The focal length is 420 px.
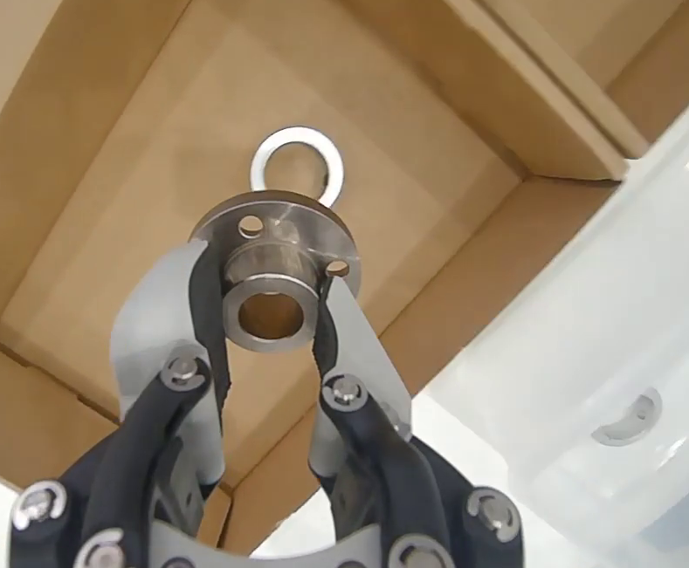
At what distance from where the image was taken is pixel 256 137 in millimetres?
227

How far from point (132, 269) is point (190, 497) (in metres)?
0.190

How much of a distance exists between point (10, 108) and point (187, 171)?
0.300ft

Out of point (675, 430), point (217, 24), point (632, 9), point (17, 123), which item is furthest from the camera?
point (675, 430)

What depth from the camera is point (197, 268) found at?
105 millimetres

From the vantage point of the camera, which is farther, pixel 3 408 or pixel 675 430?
pixel 675 430

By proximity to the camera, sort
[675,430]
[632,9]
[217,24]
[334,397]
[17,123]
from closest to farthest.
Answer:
[334,397] < [17,123] < [217,24] < [632,9] < [675,430]

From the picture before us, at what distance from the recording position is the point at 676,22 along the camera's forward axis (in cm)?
23.4

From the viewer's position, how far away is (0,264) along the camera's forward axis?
204mm

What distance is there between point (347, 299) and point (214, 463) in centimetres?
5.4

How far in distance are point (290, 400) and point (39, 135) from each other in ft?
0.691

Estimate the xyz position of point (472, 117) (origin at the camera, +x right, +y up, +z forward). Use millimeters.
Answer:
(67, 88, 236)

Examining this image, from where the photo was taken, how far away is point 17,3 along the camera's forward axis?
0.147 meters

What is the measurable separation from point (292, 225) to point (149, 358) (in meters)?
0.056

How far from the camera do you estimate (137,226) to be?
23.0 centimetres

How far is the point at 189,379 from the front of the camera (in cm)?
8.0

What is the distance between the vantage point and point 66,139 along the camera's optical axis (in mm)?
189

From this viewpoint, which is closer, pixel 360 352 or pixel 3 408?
pixel 360 352

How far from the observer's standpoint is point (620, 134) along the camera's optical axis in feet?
0.609

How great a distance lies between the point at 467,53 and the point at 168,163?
0.157 meters

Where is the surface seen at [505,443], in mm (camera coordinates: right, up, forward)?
(111, -112, 311)

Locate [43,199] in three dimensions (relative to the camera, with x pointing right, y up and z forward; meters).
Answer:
(-0.163, 0.047, 0.201)
